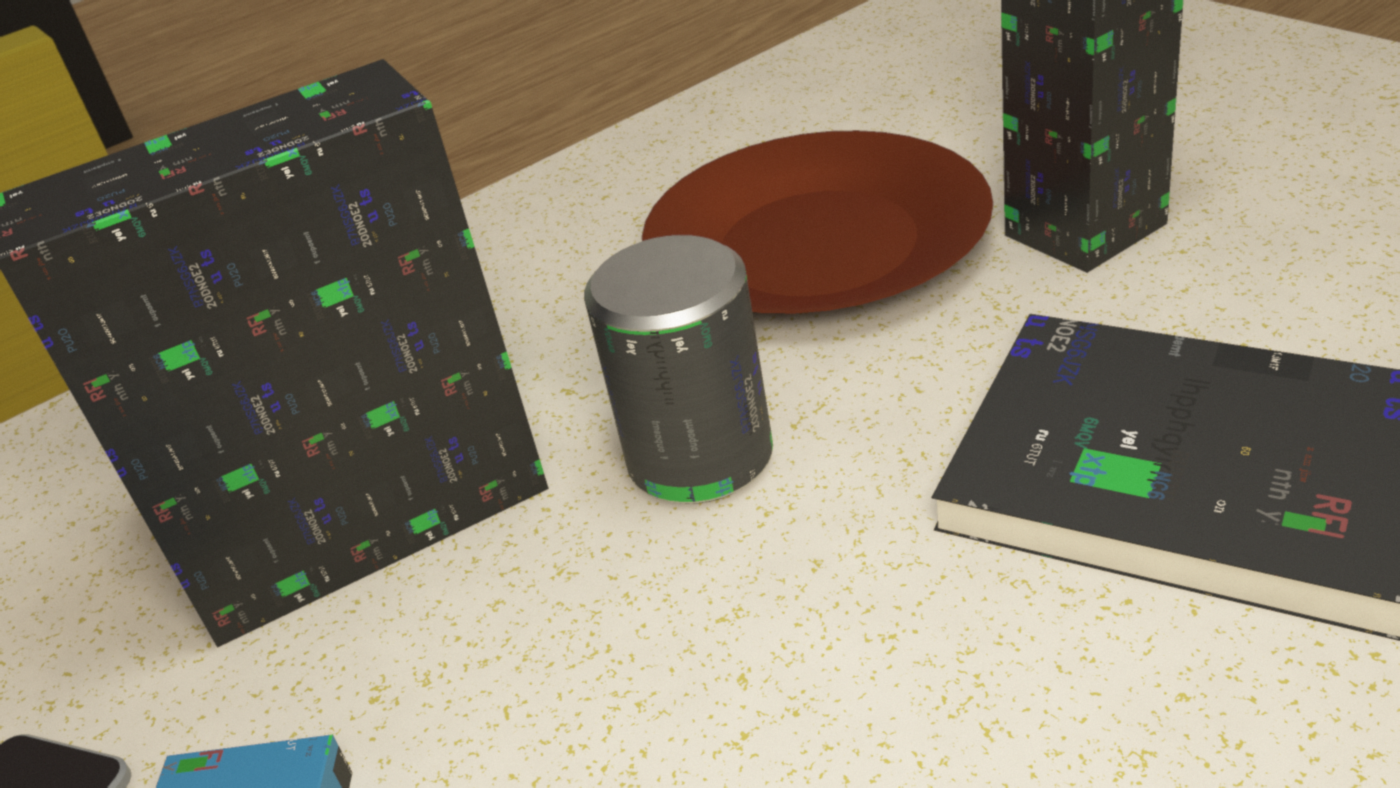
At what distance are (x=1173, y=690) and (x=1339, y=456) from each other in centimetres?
13.7

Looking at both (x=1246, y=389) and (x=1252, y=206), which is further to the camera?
(x=1252, y=206)

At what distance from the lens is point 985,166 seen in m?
0.831

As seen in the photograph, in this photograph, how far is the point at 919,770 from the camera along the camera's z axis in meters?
0.485

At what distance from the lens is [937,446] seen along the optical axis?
62.6cm

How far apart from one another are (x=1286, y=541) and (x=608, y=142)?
1.892 feet

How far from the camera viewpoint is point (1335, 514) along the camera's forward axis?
52.4 cm

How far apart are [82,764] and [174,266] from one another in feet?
0.707

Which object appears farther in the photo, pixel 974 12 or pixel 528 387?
pixel 974 12

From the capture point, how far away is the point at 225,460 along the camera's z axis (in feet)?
1.805

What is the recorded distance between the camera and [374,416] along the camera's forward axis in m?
0.576

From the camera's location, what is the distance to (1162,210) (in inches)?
28.98

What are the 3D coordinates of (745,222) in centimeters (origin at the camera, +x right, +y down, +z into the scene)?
(2.9, -10.8, 81.5)

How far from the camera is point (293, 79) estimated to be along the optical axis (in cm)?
364.6

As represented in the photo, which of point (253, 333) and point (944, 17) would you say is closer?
point (253, 333)

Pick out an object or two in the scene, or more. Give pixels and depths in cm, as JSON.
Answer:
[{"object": "plate", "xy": [832, 215], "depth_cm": 80.5}, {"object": "box", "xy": [280, 341], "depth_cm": 53.7}]

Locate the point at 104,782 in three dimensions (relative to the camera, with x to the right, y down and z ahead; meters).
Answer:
(-0.245, 0.160, 0.531)

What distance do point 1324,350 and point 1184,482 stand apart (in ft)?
0.475
